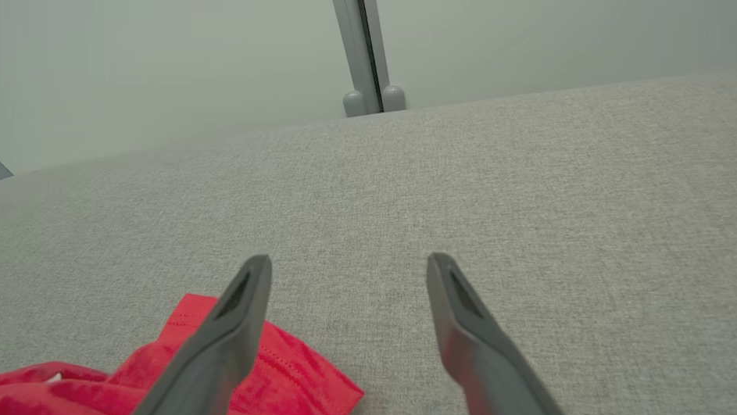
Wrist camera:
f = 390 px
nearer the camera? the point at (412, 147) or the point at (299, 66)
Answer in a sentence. When the point at (412, 147) and the point at (299, 66) are compared by distance to the camera, the closer is the point at (412, 147).
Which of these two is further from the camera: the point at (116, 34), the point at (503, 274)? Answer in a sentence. Of the point at (116, 34) and the point at (503, 274), the camera is farther from the point at (116, 34).
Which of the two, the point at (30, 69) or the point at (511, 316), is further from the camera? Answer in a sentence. As for the point at (30, 69) and the point at (511, 316), the farther away is the point at (30, 69).
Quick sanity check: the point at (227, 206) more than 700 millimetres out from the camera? No.
